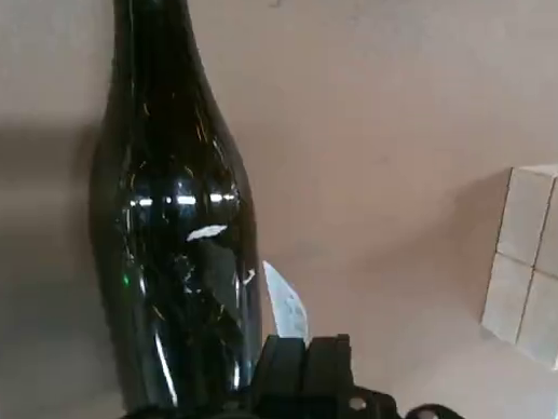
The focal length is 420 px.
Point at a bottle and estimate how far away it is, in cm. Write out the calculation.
Pixel: (172, 215)
Opposite edges: (91, 189), (246, 179)
Apparent size = √((246 − 91)² + (189 − 179)²) = 155 px
Physical size ≈ 7.4 cm
Depth = focal length × physical size / apparent size = 420 × 7.4 / 155 = 20.1 cm
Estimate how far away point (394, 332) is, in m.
0.427
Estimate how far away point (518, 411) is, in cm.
65.5
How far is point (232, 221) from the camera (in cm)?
20.8
